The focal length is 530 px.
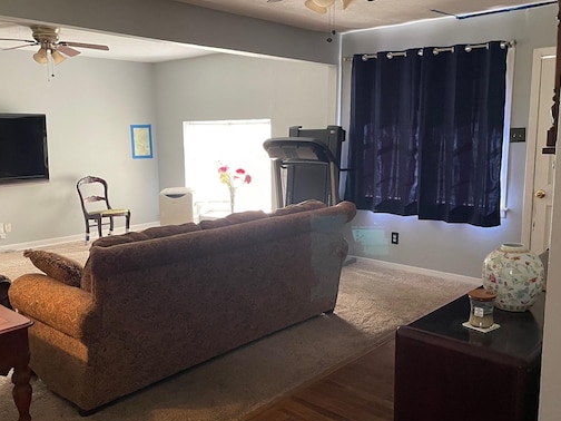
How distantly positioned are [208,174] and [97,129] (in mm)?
1636

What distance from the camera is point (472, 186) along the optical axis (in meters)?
4.83

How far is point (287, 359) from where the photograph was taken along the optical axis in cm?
335

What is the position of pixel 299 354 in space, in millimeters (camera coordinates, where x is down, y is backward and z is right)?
(933, -3413, 126)

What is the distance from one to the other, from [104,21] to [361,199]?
3.09 meters

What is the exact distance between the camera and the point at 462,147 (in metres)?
4.85

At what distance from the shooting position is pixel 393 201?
5389mm

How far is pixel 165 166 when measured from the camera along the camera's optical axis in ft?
26.3

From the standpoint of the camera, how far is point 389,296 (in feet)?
15.2

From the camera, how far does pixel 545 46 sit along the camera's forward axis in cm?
442

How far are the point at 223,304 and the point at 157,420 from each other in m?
0.77

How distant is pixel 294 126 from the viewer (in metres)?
6.24

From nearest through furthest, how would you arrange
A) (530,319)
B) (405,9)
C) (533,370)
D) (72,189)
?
(533,370)
(530,319)
(405,9)
(72,189)

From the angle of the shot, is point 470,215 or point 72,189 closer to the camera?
point 470,215

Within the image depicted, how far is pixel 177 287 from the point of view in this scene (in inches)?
114

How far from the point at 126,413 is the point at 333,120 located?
399 cm

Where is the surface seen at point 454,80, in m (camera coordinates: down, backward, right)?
(-1.19, -4.83, 1.59)

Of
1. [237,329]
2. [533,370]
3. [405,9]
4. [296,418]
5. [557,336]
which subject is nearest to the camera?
[557,336]

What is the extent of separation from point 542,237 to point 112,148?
5.60 meters

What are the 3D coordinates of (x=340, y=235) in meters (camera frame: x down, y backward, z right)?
(0.19, -4.01, 0.45)

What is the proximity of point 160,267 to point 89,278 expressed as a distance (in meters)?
0.35

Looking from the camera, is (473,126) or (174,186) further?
(174,186)

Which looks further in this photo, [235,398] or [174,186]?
[174,186]
